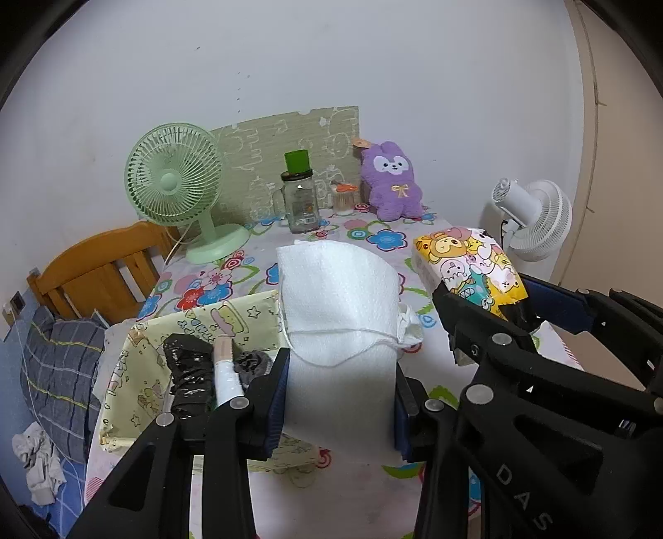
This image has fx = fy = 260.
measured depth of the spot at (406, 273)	16.5 inches
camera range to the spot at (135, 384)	7.9 inches
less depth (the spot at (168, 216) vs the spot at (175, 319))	the spot at (175, 319)
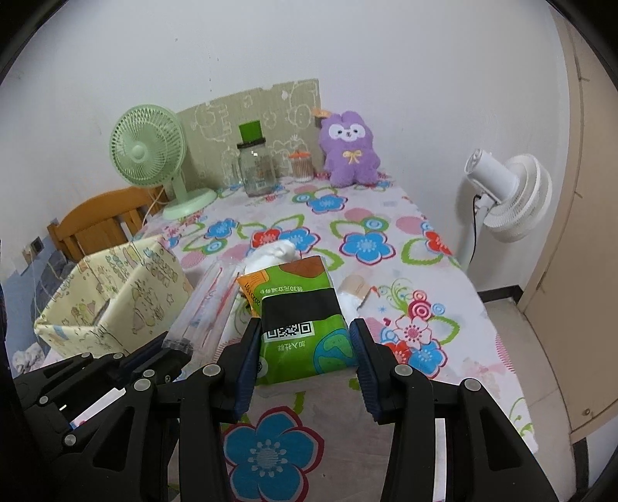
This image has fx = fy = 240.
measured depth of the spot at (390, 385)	2.8 inches
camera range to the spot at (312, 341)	4.1 inches
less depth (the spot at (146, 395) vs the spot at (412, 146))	the spot at (146, 395)
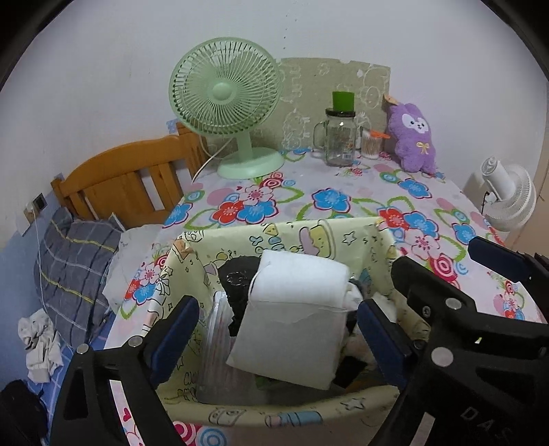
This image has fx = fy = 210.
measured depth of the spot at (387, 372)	2.6 inches
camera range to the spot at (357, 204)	14.2 inches
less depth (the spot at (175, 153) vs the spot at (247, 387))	the spot at (247, 387)
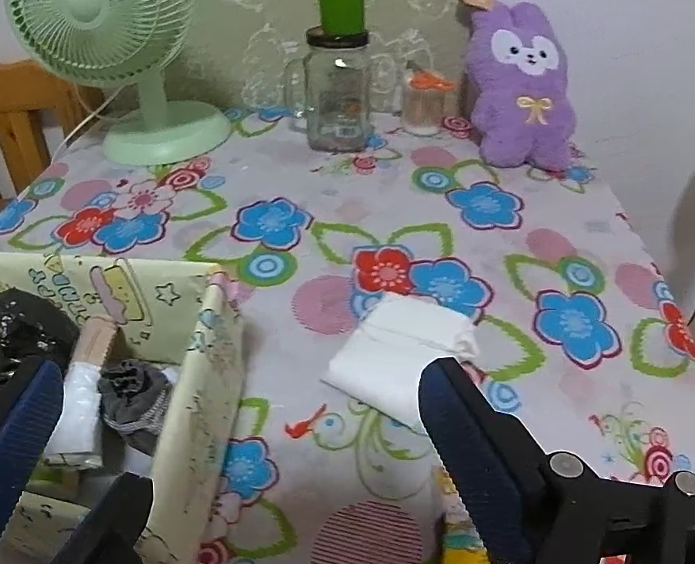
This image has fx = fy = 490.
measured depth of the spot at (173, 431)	6.9 inches
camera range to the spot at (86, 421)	8.3 inches
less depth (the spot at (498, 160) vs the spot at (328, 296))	the spot at (328, 296)
